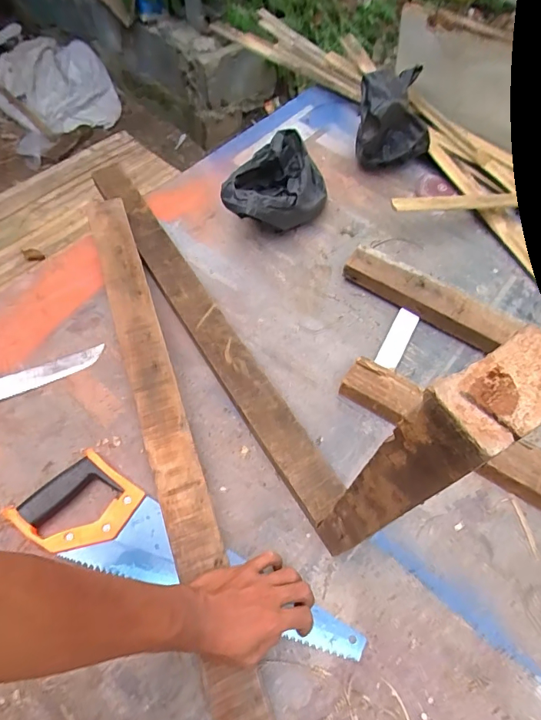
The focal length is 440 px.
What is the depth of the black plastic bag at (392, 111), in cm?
84.5
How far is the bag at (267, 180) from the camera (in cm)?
78.8
